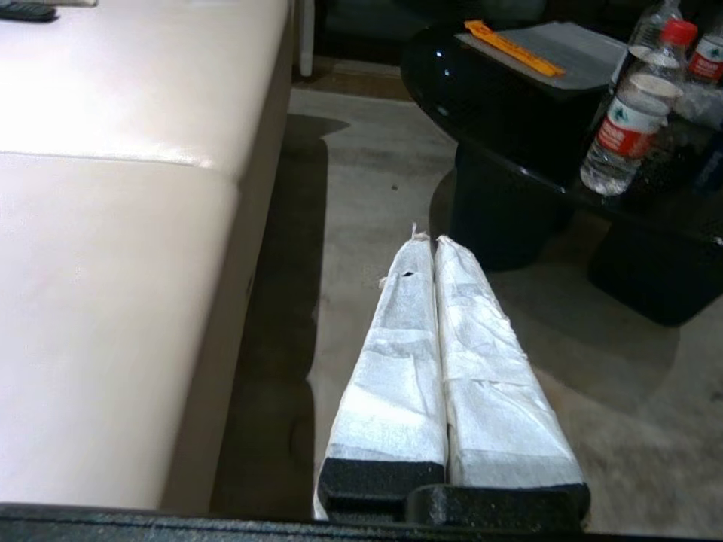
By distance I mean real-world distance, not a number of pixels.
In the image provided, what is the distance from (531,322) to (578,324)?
111 mm

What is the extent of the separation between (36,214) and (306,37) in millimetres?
1548

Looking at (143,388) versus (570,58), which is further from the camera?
(570,58)

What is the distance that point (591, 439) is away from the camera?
33.99 inches

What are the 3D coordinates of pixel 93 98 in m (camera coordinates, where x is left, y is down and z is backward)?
(0.368, -0.237, -0.692)

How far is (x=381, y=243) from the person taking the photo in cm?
120.7

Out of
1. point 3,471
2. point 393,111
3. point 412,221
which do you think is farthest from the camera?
point 393,111

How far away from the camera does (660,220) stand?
2.031ft

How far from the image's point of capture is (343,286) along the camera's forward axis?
3.568 feet

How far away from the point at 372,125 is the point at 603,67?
0.763 m

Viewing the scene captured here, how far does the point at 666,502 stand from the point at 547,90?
30.39 inches

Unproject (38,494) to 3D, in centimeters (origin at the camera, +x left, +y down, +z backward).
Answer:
(19.7, 13.7, -30.4)

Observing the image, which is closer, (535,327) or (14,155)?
(14,155)

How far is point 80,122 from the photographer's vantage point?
0.651 meters

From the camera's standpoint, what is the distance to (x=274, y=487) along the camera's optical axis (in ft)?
2.481

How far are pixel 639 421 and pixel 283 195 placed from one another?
0.975 m

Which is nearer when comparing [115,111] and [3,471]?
[3,471]

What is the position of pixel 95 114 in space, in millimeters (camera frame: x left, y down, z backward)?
(353, -207, -666)

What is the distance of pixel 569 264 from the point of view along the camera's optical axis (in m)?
1.218

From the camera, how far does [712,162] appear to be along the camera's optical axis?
0.781 m

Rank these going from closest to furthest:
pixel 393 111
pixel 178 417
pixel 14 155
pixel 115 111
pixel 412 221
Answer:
pixel 178 417 → pixel 14 155 → pixel 115 111 → pixel 412 221 → pixel 393 111

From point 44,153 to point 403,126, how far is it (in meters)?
1.232

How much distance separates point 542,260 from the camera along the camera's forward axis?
1219 mm
